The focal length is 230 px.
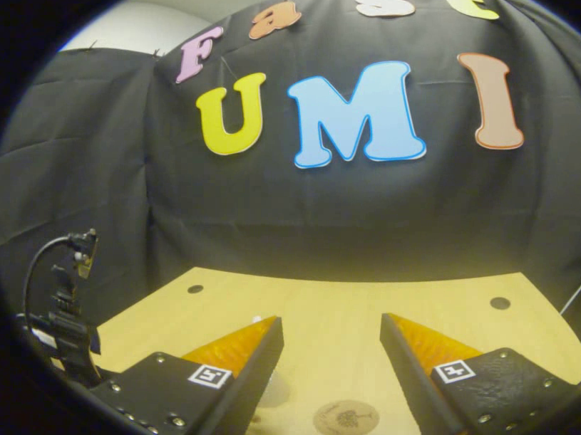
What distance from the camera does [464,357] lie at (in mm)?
64

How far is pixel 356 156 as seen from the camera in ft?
1.805

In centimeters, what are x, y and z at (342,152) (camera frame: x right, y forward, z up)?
(13.2, 56.8, 19.4)

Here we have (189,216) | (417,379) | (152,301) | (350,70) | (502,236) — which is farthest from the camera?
(189,216)

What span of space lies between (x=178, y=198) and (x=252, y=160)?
1.274ft

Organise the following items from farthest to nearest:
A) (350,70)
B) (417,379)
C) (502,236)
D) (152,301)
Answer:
(152,301), (350,70), (502,236), (417,379)

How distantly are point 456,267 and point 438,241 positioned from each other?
4.13 inches

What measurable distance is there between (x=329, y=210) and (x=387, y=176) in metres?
0.192

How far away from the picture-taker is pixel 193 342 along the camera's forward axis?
39.7 cm

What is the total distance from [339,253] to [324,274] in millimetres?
103

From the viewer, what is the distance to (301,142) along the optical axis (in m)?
0.629

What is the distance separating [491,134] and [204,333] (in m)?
0.844

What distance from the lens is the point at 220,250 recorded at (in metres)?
0.875

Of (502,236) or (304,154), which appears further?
(304,154)

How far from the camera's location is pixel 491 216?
40.2 cm

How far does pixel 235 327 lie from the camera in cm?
45.2

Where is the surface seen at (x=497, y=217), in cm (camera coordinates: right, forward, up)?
(50.1, 39.4, 0.2)

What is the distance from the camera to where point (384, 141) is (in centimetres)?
49.5

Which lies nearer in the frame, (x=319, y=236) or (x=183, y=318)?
(x=183, y=318)

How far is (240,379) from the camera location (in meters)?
0.073

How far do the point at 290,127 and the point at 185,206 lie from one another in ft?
1.784

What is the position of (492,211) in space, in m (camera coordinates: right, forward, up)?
(0.484, 0.398, 0.018)

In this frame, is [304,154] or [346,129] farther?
[304,154]
